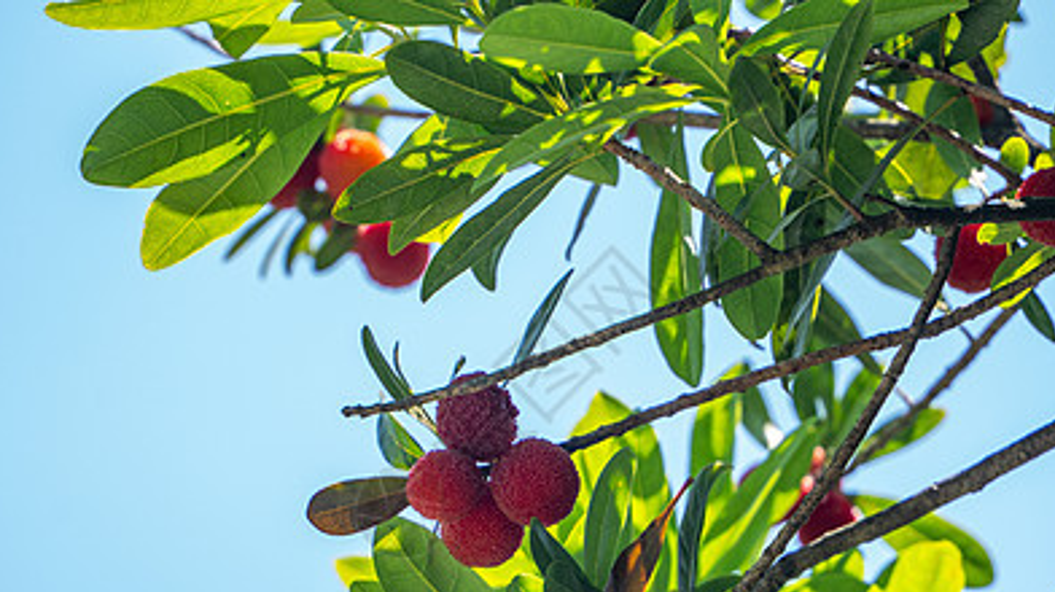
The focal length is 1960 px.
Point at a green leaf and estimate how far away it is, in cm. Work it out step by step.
Location: (222, 119)
Edges: (82, 165), (380, 68)
Apparent size = sqrt((380 - 82)^2 + (165 - 68)^2) = 313 px
Actual size ≈ 9.4 cm
Distance = focal length * actual size / apparent size = 1960 * 9.4 / 313 = 58.9 cm
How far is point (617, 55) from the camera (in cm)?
49.6
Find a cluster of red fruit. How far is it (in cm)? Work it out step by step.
Location: (488, 477)
Edges: (461, 378), (510, 555)
Apparent size = sqrt((510 - 461)^2 + (555 - 378)^2) = 184 px
Actual size ≈ 5.3 cm
Distance = focal length * actual size / apparent size = 1960 * 5.3 / 184 = 56.5 cm
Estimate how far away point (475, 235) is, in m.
0.566
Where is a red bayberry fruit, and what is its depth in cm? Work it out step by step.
Location: (534, 483)
Edges: (491, 477), (577, 488)
Apparent size = sqrt((577 - 491)^2 + (488 - 477)^2) = 87 px
Actual size ≈ 2.4 cm
Distance = focal length * actual size / apparent size = 1960 * 2.4 / 87 = 54.1 cm
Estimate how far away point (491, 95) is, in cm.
55.3
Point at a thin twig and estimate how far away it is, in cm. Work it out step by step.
Location: (693, 197)
Edges: (609, 141), (776, 254)
Apparent size = sqrt((776 - 609)^2 + (254 - 141)^2) = 202 px
Actual size ≈ 5.7 cm
Distance = focal length * actual size / apparent size = 1960 * 5.7 / 202 = 55.3 cm
